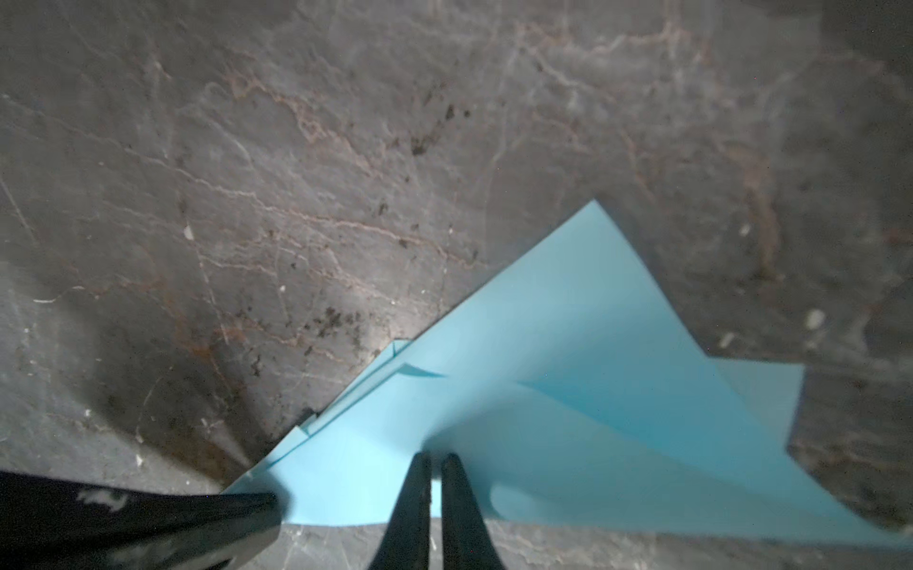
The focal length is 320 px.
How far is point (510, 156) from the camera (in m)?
0.074
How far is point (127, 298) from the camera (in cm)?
11.7
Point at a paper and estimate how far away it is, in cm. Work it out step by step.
Position in the image: (562, 381)
Opposite edges: (567, 524), (579, 212)
Apparent size = √((579 - 567)² + (524 - 212)²) = 312 px
Real size ≈ 8.4 cm
Depth = focal length · real size / apparent size = 320 · 8.4 / 312 = 8.6 cm
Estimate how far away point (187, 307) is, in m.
0.110
